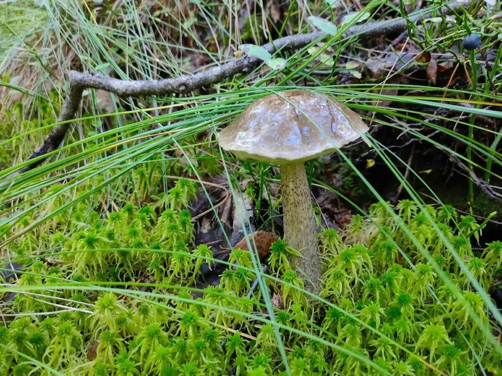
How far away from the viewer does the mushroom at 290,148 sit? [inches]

8.8 inches

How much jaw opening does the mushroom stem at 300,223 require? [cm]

2.0 centimeters

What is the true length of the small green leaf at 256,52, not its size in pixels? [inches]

0.9 inches

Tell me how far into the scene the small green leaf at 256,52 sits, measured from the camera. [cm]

28.0 centimeters

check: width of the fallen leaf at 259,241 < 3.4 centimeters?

yes

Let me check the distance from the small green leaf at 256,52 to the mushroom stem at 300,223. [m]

0.116 meters

